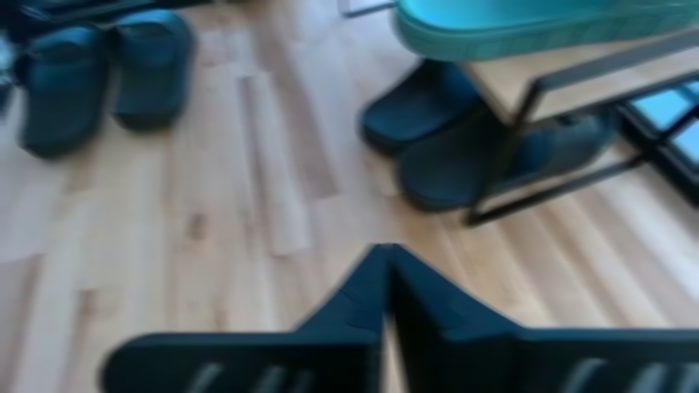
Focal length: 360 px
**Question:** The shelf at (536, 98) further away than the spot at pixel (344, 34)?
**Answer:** no

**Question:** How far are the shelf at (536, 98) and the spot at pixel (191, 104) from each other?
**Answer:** I get 42.5 centimetres.

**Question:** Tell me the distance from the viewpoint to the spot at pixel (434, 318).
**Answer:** It's 6.3 centimetres away.

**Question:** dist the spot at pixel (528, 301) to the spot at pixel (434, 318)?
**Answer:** Roughly 28.8 centimetres in a straight line.

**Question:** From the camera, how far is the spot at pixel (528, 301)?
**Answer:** Roughly 30.8 centimetres.

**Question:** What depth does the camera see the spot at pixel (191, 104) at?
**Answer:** Roughly 46.7 centimetres.

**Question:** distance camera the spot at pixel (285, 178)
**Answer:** The spot at pixel (285, 178) sits about 39.3 centimetres away.

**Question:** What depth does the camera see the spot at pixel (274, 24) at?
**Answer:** About 55.6 centimetres from the camera.

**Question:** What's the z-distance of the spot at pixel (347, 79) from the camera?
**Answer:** Estimated at 47.5 centimetres.

